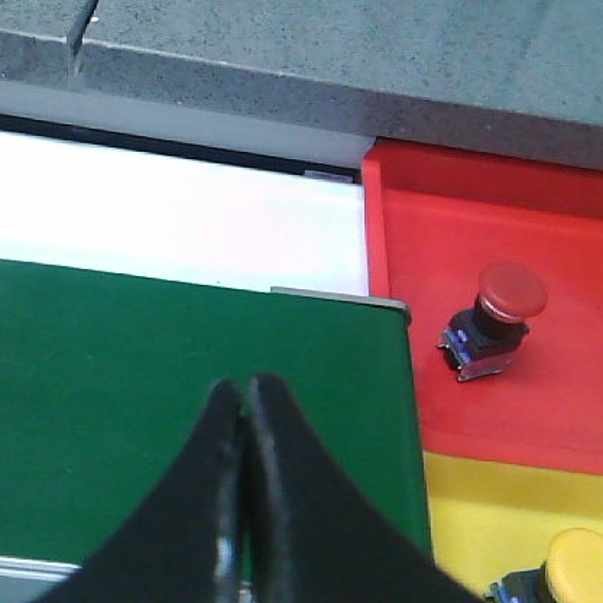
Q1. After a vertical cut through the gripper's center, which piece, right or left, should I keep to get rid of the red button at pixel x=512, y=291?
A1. Left.

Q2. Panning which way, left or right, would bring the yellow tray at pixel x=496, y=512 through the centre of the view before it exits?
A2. Right.

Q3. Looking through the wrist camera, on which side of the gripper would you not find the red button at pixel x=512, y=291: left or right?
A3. Left.

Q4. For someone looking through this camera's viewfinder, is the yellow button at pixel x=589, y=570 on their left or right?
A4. Right.

